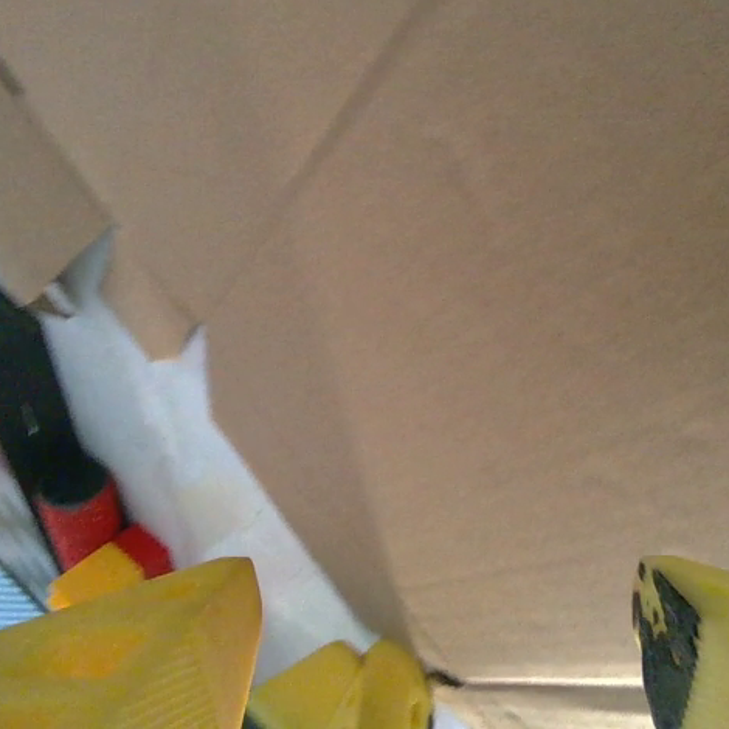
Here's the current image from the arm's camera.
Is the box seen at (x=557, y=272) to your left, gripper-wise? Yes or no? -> No
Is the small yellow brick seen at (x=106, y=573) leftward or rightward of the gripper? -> Left
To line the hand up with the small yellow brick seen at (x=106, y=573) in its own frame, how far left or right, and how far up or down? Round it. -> 0.20 metres left, 0.20 metres down
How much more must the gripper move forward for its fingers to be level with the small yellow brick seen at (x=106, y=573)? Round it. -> ~0.20 metres
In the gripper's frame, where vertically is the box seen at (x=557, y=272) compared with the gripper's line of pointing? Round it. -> 0.03 metres up
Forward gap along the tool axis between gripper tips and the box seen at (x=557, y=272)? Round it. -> ~0.05 metres
